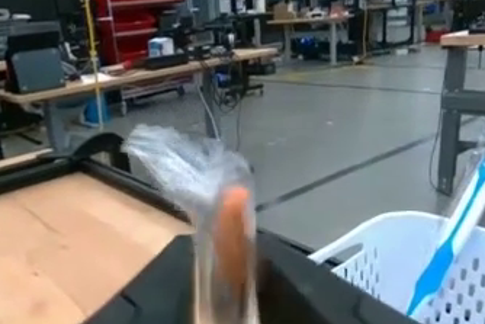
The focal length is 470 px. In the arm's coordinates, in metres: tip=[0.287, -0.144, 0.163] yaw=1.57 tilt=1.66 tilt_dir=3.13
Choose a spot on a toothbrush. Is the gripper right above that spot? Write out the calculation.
Toothbrush: pixel (472, 204)
Going straight down, the gripper lands: below the image
Offset right in the image: about 0.157 m
Offset up in the image: about 0.156 m
Image right, in the arm's axes = (cos(yaw), sin(yaw)) = (cos(1.57), sin(1.57)) = (0.001, 1.000)
Image up, in the arm's axes = (-sin(yaw), cos(yaw)) = (-1.000, 0.001)
Move = offset right * image right + offset up * image up = 0.157 * (0.001, 1.000) + 0.156 * (-1.000, 0.001) = (-0.156, 0.157) m
Goal = tip + move = (0.287, -0.144) + (-0.156, 0.157) = (0.131, 0.013) m
Length of the move = sqrt((-0.156)^2 + 0.157^2) = 0.221 m
Lined up (within 0.02 m)? 0.221 >= 0.02, so no
